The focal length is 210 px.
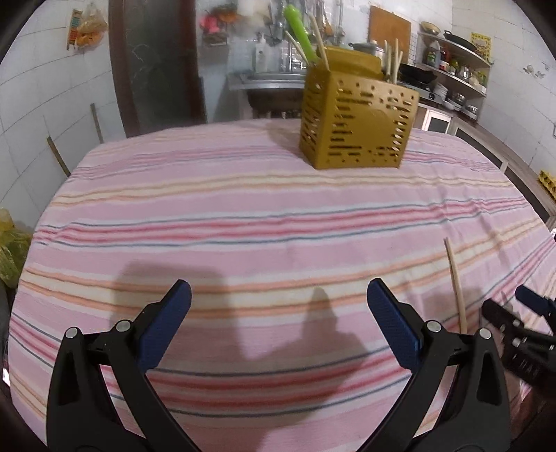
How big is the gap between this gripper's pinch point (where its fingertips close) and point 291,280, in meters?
0.032

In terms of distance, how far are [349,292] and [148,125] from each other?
1.692 meters

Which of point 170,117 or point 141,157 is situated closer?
point 141,157

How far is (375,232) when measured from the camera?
0.646 ft

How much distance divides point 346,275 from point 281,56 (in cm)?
144.9

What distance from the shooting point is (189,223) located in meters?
0.193

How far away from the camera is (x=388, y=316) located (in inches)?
3.29

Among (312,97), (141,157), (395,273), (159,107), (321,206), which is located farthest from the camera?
(159,107)

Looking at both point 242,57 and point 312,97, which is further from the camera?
point 242,57

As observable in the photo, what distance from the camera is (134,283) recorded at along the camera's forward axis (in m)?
0.143

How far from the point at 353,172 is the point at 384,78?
0.587 ft

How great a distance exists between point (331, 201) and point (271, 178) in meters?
0.076

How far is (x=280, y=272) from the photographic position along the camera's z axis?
16.4cm

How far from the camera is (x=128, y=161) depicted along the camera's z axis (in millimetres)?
273

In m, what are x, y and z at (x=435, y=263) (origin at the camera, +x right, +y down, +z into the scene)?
(0.157, 0.042, 0.169)

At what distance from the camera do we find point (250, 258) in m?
0.171

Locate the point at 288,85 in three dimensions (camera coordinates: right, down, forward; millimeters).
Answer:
(47, -604, 815)

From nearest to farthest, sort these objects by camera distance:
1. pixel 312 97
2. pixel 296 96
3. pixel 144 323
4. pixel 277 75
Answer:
1. pixel 144 323
2. pixel 312 97
3. pixel 296 96
4. pixel 277 75

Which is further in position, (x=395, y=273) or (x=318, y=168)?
(x=318, y=168)

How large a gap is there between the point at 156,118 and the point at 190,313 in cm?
161.3

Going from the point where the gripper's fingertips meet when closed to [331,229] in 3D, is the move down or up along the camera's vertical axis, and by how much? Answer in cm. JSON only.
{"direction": "up", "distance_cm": 2.8}

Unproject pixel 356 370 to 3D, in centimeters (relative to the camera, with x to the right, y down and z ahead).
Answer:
(5.1, 9.7, 10.9)

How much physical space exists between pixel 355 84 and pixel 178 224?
9.60 inches

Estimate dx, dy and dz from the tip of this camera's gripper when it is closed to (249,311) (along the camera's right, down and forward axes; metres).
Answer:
(-0.019, 0.028, 0.009)

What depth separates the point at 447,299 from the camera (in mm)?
140

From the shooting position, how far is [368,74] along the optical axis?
0.832 ft

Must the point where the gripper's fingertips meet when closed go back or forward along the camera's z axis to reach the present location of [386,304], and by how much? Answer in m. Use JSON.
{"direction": "back", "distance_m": 0.043}
